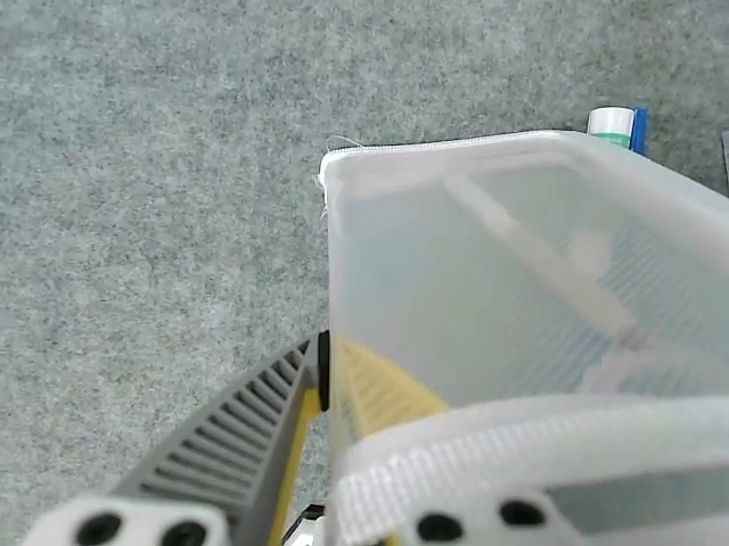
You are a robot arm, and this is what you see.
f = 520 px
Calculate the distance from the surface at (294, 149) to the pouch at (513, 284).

Approximately 0.125 m.

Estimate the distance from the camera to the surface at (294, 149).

Maybe 0.253 m.

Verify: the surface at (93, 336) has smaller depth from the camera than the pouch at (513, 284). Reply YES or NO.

NO

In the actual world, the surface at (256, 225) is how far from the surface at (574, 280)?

It's about 0.148 m.

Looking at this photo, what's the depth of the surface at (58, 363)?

It's 0.266 m away.

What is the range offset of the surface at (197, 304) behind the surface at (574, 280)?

I'd say 0.070 m.

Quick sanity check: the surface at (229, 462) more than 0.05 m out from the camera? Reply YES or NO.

YES

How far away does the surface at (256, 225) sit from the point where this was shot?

Estimated at 0.258 m.

